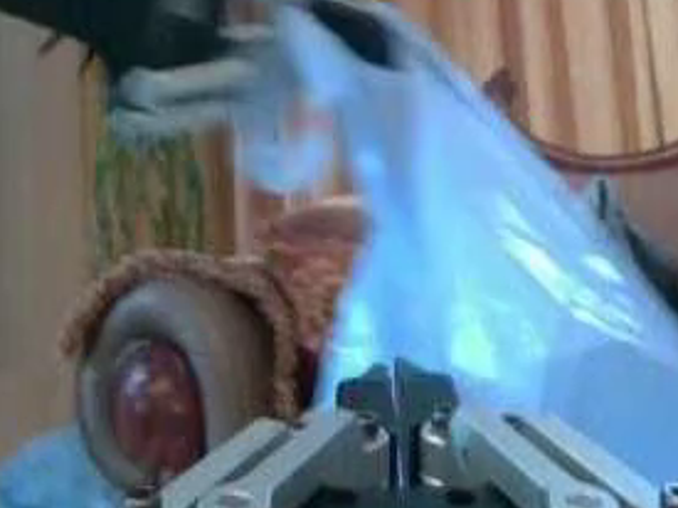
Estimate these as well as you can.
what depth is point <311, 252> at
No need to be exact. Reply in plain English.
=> Roughly 1128 millimetres.
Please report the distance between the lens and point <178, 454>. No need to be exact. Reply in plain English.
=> About 1095 millimetres from the camera.
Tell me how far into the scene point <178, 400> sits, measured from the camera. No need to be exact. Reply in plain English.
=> 1106 millimetres or so.
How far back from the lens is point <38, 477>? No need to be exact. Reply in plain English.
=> Maybe 1674 millimetres.
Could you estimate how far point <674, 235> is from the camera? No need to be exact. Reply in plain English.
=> 1661 millimetres.
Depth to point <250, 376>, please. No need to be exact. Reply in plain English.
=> The depth is 1099 millimetres.
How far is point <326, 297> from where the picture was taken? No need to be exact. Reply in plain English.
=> Looks like 1095 millimetres.
